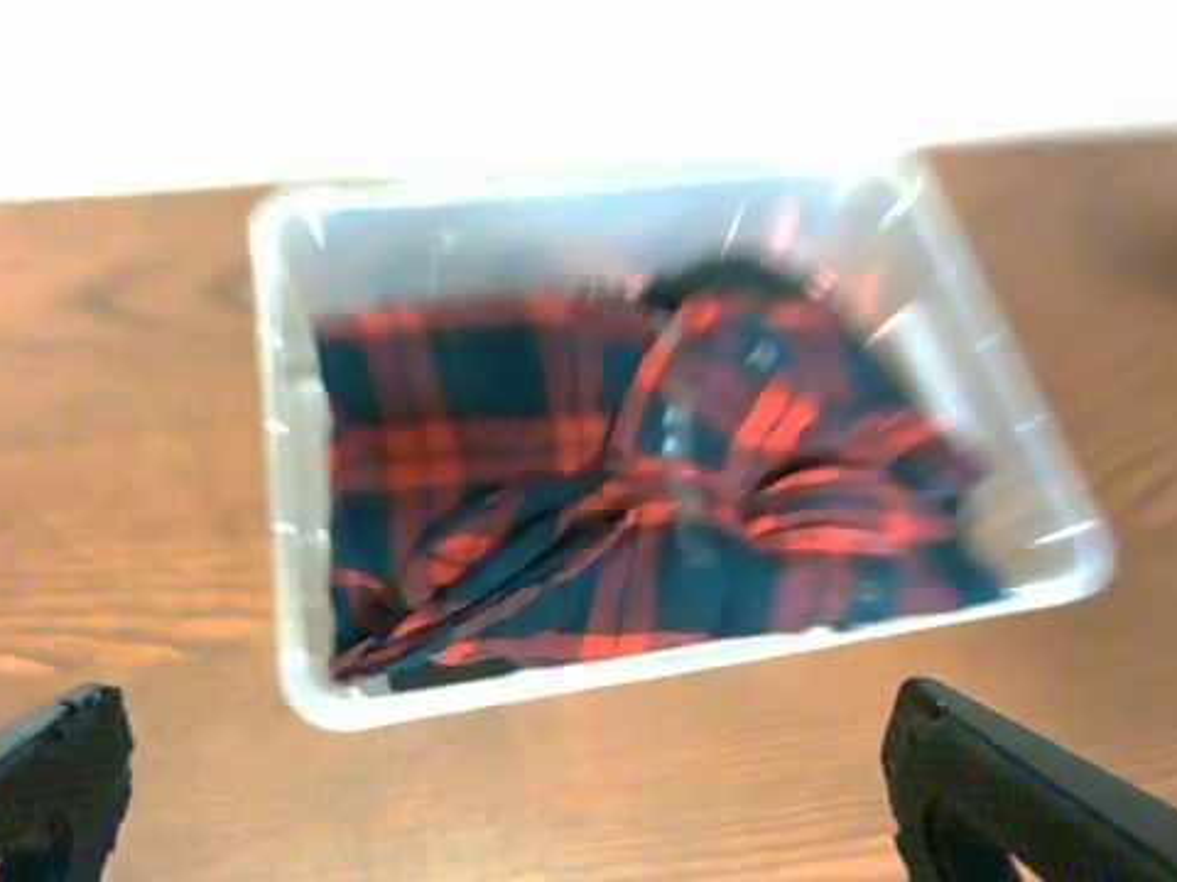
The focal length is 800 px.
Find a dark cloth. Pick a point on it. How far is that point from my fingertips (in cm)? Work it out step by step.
Where the fingertips would meet: pixel (483, 724), depth ≈ 9.5 cm
Dark cloth: pixel (641, 478), depth ≈ 35.9 cm
Ahead = object depth - fingertip depth = 35.9 - 9.5 = 26.4 cm
Right of the fingertips ≈ 6.8 cm
Down from the fingertips ≈ -1.7 cm
Straight-line distance = √(ahead² + right² + down²) = √(26.4² + 6.8² + (-1.7)²) = 27.3 cm
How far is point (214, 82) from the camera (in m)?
0.527
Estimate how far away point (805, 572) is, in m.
0.345
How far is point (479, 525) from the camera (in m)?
0.325
